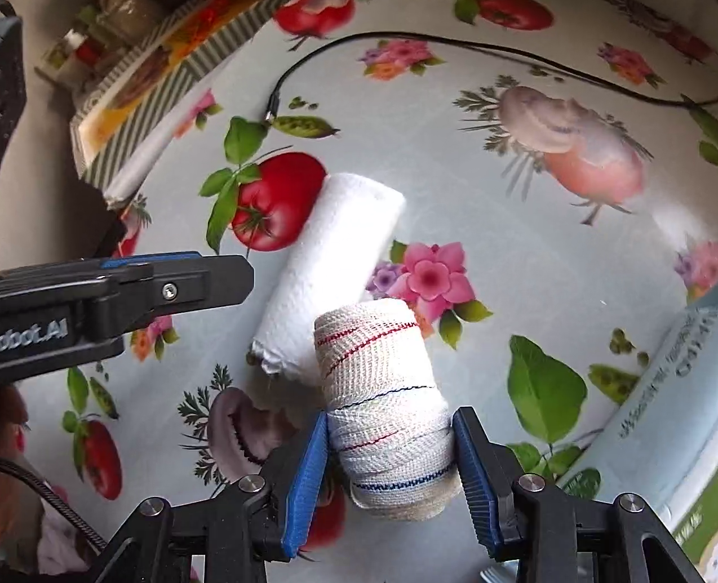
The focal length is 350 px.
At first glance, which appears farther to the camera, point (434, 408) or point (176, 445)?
point (176, 445)

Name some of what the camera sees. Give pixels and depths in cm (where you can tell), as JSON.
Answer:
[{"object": "tissue pack", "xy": [715, 406]}, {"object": "striped bandage roll", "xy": [382, 401], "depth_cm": 10.6}]

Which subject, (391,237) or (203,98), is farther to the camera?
(203,98)

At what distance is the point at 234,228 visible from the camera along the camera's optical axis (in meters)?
0.20

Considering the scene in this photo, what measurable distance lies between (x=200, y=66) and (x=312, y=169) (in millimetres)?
216

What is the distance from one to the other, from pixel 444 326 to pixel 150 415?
7.79 inches

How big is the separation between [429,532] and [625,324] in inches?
5.45

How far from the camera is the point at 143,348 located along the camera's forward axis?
0.682 feet

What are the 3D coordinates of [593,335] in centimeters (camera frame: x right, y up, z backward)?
(10.9, -1.8, -13.4)

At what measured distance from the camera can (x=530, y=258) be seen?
151 millimetres

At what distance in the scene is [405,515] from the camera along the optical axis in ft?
0.33

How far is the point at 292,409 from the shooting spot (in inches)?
6.54

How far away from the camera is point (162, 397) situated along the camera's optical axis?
0.19 m

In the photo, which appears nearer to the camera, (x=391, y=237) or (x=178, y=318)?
(x=391, y=237)

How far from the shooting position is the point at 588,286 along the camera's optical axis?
14.0 centimetres

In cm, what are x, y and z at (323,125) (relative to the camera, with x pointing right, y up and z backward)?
(-2.4, 10.7, -20.5)

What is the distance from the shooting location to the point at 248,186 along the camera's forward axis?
21.0 cm

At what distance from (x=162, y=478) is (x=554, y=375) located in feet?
0.80
